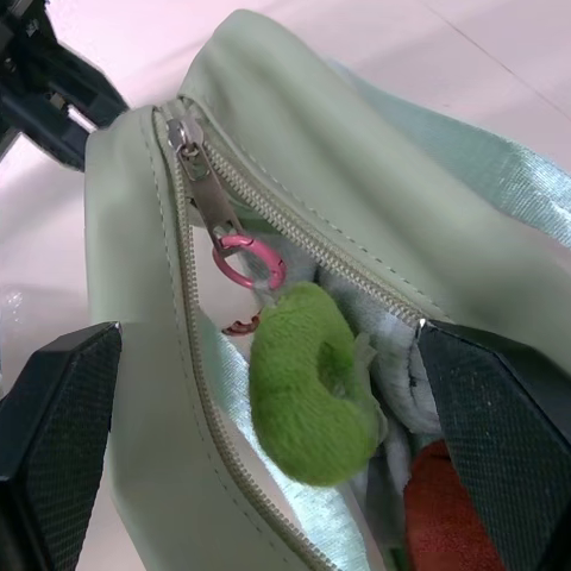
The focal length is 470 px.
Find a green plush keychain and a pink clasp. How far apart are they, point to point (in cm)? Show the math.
Green plush keychain: at (319, 421), depth ≈ 9.9 cm
Pink clasp: at (234, 240), depth ≈ 12.9 cm
Difference in the image plane ≈ 4.5 cm
Depth difference = 12.9 - 9.9 = 3.0 cm
Straight-line distance = √(difference in the image plane² + depth difference²) = √(4.5² + 3.0²) = 5.4 cm
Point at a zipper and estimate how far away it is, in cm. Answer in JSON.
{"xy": [202, 175], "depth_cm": 11.5}
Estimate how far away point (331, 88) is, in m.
0.110
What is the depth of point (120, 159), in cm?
11.2
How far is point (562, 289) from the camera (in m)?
0.085
